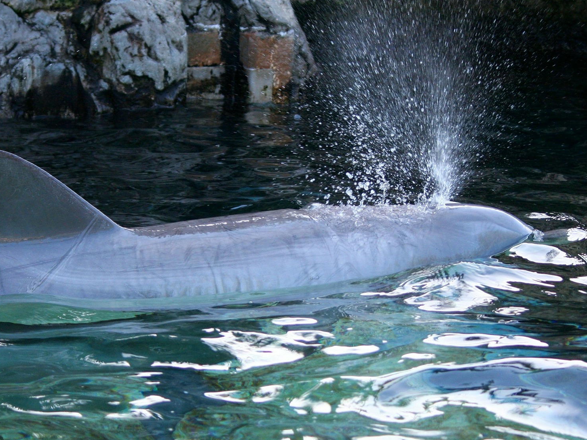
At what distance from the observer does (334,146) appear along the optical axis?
24.7 ft

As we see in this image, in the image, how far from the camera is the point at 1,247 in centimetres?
350

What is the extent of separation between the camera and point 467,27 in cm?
1411

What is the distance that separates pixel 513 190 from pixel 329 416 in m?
3.91

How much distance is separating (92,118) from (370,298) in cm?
578

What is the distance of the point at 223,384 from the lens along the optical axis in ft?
9.13

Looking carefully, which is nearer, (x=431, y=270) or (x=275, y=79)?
(x=431, y=270)

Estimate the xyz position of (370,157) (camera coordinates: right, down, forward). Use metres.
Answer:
(0.79, -0.65, 7.22)

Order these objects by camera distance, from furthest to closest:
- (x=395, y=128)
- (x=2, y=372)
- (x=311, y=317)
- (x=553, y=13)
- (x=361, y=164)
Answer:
(x=553, y=13), (x=395, y=128), (x=361, y=164), (x=311, y=317), (x=2, y=372)

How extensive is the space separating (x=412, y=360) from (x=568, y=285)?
1397 mm

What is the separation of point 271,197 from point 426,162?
2264 millimetres

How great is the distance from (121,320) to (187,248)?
21.4 inches

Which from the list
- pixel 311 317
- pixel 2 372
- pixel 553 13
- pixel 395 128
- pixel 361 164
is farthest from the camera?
pixel 553 13

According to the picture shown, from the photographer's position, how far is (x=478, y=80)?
11843mm

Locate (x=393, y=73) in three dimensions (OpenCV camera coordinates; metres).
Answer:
(1.63, -2.40, 11.46)

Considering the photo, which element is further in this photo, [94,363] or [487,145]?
[487,145]

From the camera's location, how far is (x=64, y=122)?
8.15m

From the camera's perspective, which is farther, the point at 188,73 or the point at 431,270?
the point at 188,73

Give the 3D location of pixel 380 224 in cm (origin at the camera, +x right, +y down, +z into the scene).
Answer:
(52, 3, 413)

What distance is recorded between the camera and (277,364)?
296 centimetres

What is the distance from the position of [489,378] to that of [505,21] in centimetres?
1220

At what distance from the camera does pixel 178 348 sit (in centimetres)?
311

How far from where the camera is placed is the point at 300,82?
32.2ft
